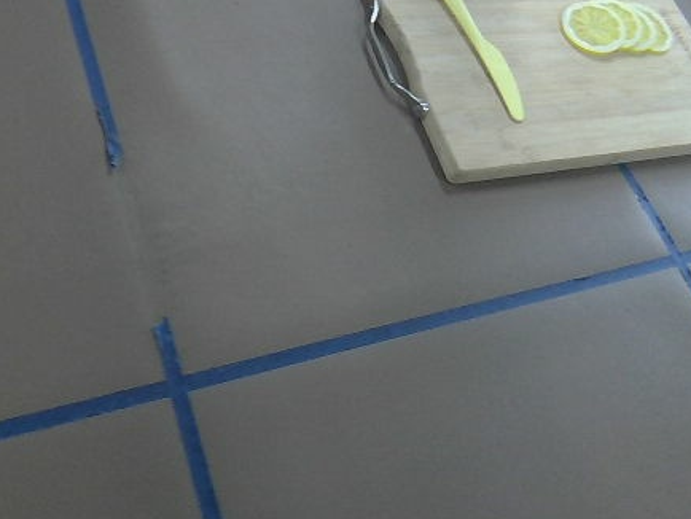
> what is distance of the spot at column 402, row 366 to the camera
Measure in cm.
46.1 cm
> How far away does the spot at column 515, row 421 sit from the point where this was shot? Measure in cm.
46.8 cm
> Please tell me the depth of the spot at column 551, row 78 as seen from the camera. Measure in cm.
61.3 cm
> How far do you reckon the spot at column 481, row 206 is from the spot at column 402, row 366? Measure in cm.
15.0 cm
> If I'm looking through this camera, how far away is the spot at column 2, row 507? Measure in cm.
35.5 cm
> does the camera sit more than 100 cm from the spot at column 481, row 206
no
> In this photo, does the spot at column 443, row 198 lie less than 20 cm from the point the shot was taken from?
no
